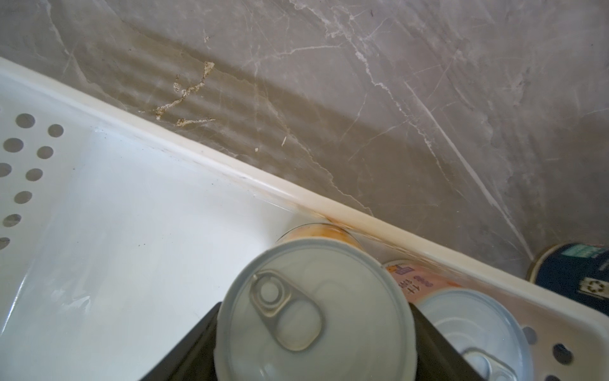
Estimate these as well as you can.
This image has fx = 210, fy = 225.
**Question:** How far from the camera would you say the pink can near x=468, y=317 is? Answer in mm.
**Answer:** Approximately 111 millimetres

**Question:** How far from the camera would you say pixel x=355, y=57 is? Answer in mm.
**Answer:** Approximately 186 millimetres

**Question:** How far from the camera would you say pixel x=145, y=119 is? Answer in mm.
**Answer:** Approximately 169 millimetres

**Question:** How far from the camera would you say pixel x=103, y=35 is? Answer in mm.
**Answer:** Approximately 173 millimetres

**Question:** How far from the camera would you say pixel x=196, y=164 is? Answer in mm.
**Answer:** Approximately 167 millimetres

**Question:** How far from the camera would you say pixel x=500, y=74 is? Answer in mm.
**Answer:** Approximately 193 millimetres

